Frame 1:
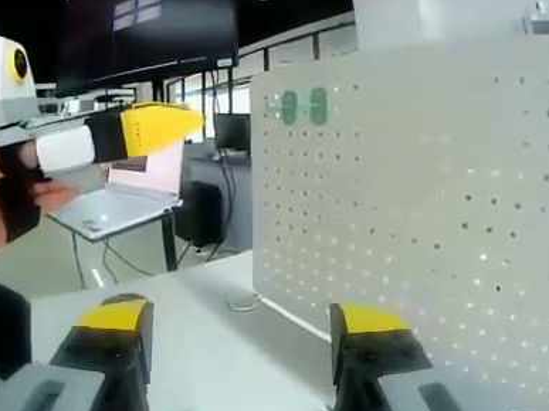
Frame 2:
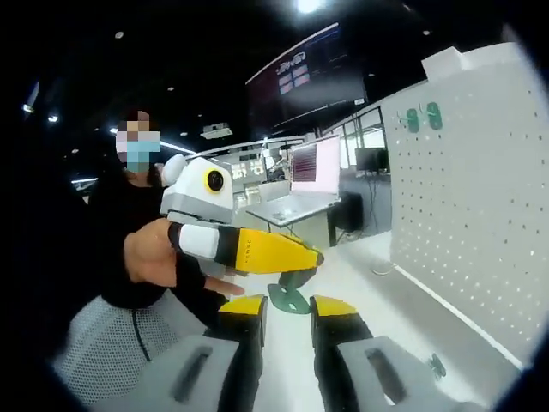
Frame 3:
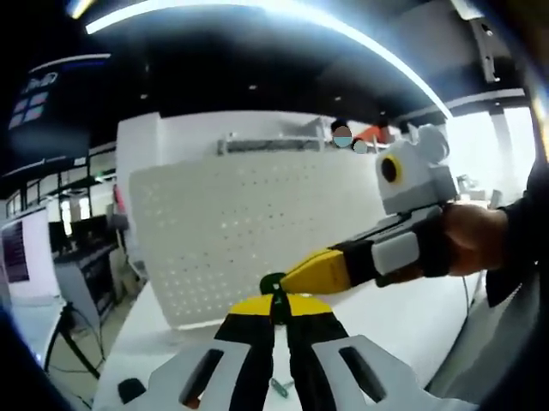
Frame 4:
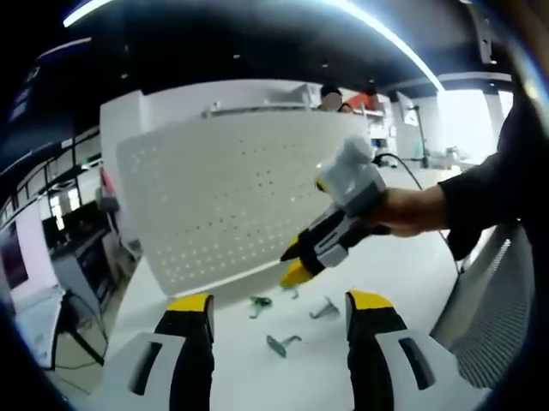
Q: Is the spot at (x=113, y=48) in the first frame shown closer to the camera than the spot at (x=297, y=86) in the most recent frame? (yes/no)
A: yes
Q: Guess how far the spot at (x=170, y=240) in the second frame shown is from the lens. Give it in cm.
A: 13.5
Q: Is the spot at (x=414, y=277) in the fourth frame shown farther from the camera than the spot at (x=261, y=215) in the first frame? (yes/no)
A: no
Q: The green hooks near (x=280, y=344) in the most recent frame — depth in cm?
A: 21.8
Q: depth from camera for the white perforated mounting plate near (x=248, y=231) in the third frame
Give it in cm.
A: 38.0
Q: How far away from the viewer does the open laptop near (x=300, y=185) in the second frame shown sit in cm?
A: 82.8
